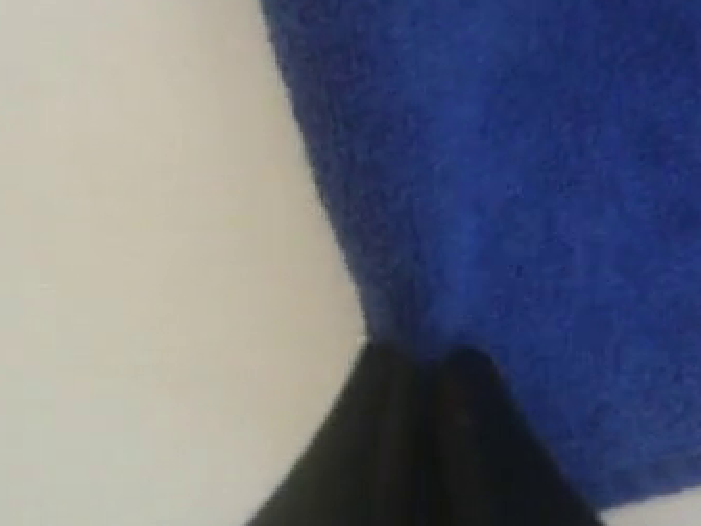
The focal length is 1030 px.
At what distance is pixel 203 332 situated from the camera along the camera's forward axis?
13.6cm

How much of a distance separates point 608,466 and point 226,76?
0.071m

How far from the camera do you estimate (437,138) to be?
0.127 metres

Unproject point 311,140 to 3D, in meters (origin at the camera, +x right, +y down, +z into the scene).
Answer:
(-0.005, -0.015, 0.128)

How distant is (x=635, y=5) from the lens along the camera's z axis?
0.423ft

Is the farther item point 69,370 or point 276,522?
point 69,370

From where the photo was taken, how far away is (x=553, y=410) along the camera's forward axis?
0.135 metres

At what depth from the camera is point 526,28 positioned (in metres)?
0.127

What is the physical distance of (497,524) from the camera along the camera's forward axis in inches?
3.22

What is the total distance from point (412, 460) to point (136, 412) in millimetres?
53

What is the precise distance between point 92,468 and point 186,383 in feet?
0.052

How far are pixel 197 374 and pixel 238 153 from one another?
29mm

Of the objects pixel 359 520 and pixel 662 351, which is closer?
pixel 359 520

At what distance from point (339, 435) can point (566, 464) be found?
0.051 meters

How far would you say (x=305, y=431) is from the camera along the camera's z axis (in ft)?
0.456

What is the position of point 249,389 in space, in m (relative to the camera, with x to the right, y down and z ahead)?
(-0.013, 0.016, 0.138)

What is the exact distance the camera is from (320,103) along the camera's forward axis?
12.6 centimetres

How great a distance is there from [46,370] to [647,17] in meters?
0.089

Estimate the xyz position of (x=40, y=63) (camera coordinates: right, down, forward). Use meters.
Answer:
(-0.038, -0.025, 0.129)

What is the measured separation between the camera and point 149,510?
0.140 m

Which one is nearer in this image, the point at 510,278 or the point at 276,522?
the point at 276,522
